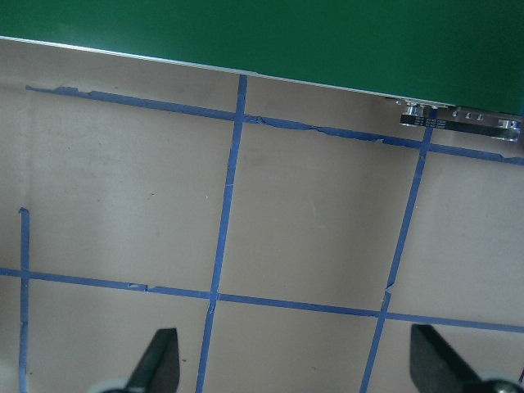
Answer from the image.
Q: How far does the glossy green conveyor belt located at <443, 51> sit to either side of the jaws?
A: 0.170 m right
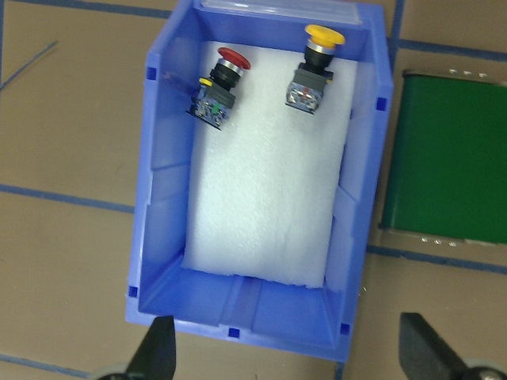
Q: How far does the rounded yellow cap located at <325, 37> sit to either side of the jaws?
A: 0.054 m right
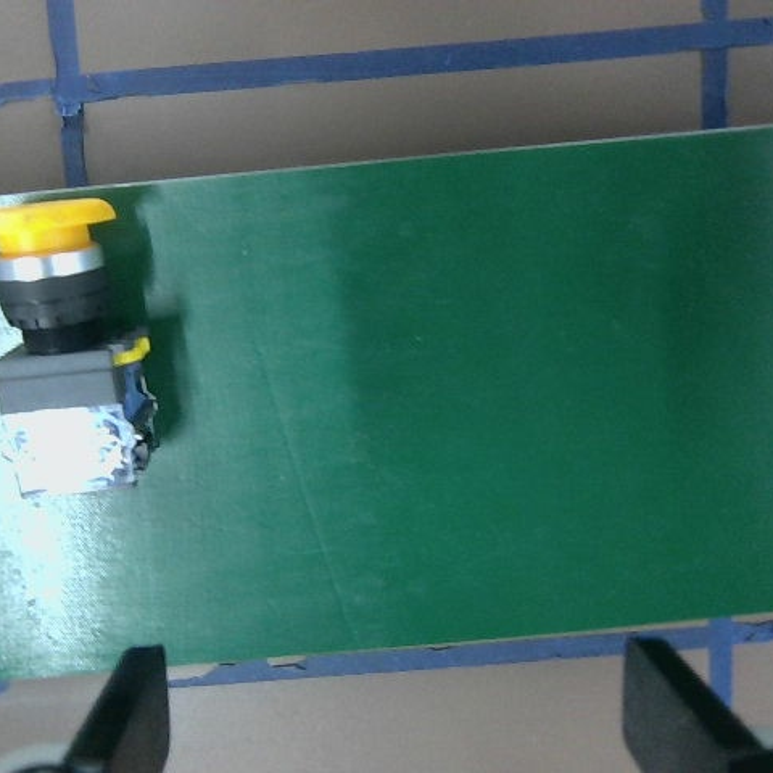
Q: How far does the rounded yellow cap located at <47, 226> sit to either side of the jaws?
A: 0.091 m left
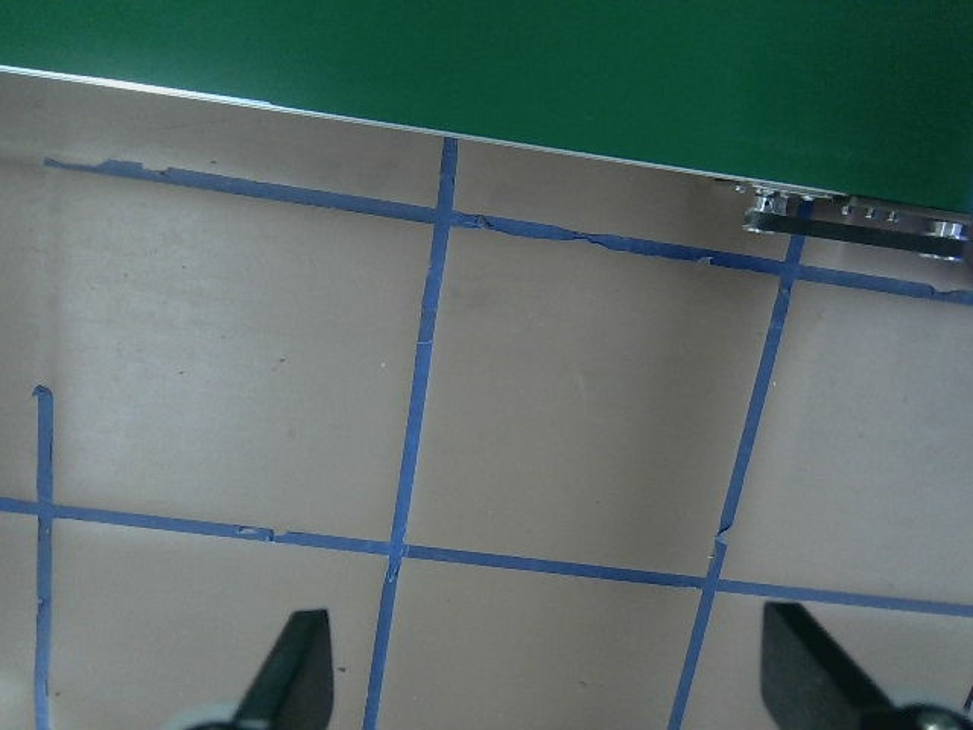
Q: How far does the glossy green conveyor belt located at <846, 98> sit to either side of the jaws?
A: 0.182 m right
